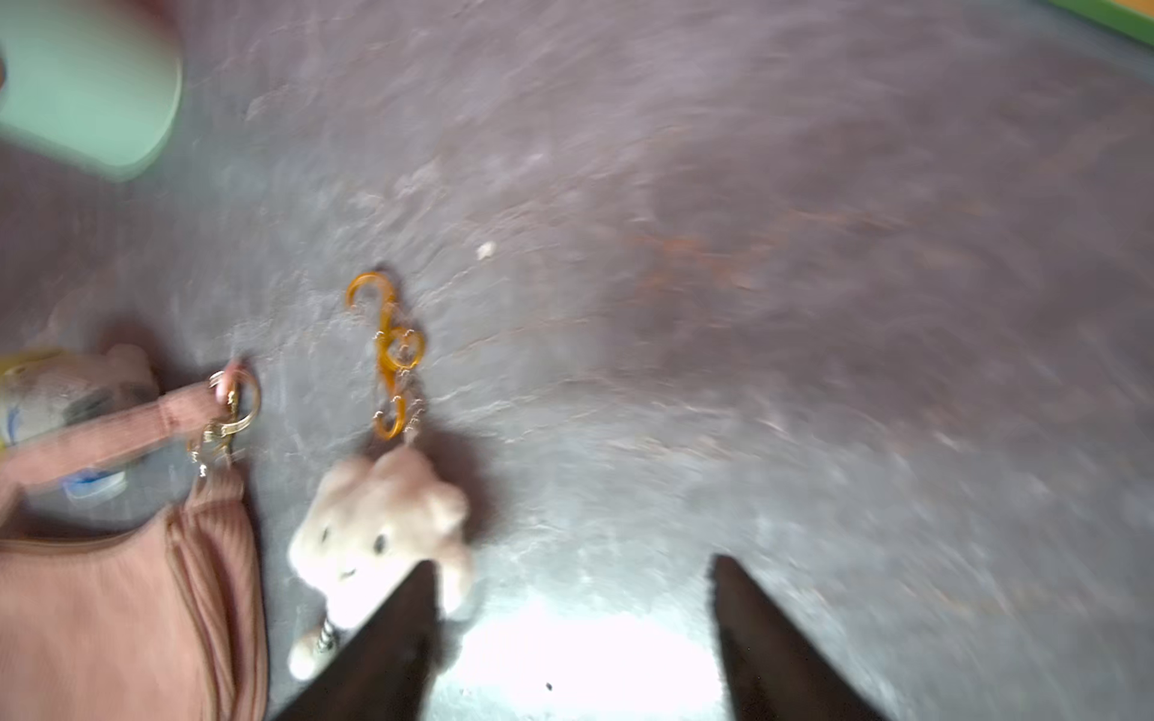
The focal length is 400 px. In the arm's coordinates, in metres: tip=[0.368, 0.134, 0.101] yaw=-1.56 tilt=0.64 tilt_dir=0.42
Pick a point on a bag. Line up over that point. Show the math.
Bag: pixel (130, 614)
Where the gripper would land: (629, 500)
Offset right in the picture ≈ -0.291 m
Offset up in the picture ≈ -0.079 m
Picture right, in the arm's axes = (cos(yaw), sin(yaw)) = (cos(-1.56), sin(-1.56)) = (0.011, -1.000)
Picture up, in the arm's axes = (-sin(yaw), cos(yaw)) = (1.000, 0.011)
Move = offset right · picture right + offset up · picture up = -0.291 · (0.011, -1.000) + (-0.079) · (1.000, 0.011) = (-0.082, 0.290) m
New position = tip + move = (0.368, 0.134) + (-0.082, 0.290) = (0.286, 0.424) m
Length of the move = √((-0.082)² + 0.290²) = 0.301 m
Lined up to begin with (within 0.02 m)? 0.301 ≥ 0.02, so no
